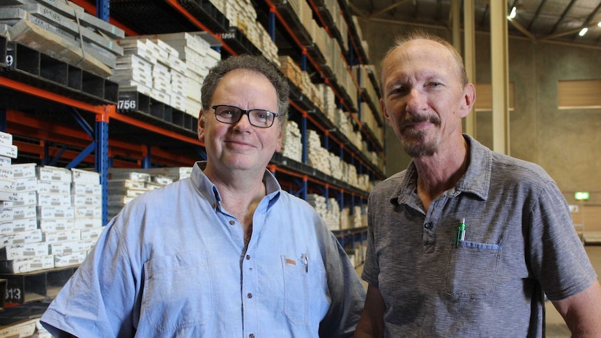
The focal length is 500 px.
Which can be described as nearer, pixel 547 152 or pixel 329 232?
pixel 329 232

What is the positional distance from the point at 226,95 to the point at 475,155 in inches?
37.1

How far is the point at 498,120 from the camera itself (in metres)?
6.63

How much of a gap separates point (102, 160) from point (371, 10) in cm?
1903

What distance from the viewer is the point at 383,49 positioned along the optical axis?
68.9 ft

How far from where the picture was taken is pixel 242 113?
1.87 meters

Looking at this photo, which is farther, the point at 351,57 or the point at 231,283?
the point at 351,57

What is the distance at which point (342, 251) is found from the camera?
7.11 ft

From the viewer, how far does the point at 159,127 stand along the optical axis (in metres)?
4.08

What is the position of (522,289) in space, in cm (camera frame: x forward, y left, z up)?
(168, -74, -40)

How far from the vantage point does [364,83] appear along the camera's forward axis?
14.8 meters

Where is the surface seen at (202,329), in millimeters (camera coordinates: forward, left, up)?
(1659, 322, -530)

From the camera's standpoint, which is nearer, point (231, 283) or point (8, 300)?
point (231, 283)

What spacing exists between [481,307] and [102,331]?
4.11ft

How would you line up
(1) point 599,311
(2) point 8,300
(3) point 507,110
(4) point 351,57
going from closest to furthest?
(1) point 599,311
(2) point 8,300
(3) point 507,110
(4) point 351,57

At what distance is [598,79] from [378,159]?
9.63 metres

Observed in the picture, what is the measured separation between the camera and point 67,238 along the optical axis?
3037 millimetres

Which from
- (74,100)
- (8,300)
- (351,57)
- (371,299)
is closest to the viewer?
(371,299)

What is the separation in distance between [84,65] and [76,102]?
0.74ft

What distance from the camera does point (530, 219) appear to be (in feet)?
5.37

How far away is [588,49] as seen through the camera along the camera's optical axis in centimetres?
2041

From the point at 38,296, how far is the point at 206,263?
4.86ft

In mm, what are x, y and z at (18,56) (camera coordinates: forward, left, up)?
(2467, 1380, 553)
